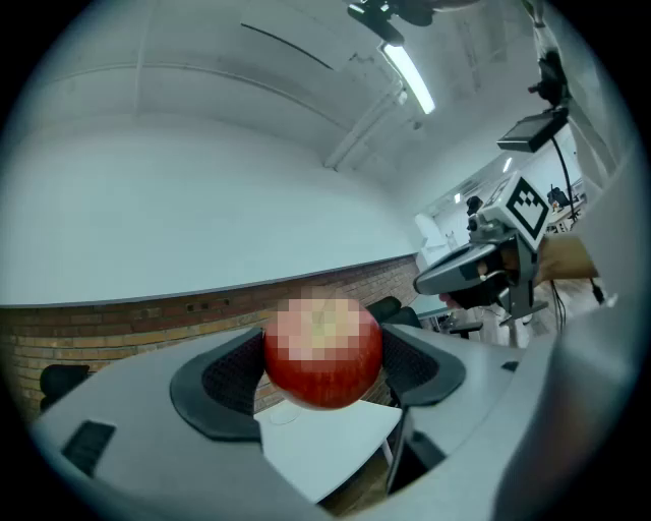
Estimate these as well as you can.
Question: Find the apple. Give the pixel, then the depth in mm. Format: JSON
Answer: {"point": [322, 352], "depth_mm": 64}

